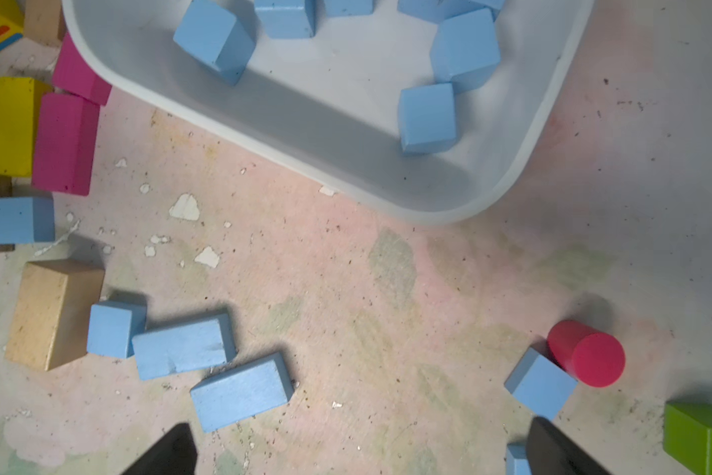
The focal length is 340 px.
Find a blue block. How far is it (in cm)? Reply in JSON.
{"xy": [249, 389], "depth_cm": 22.1}
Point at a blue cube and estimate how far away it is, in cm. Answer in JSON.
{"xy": [212, 35], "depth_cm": 20.0}
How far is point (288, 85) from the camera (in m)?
0.227
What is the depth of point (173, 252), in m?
0.236
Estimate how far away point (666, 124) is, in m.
0.220
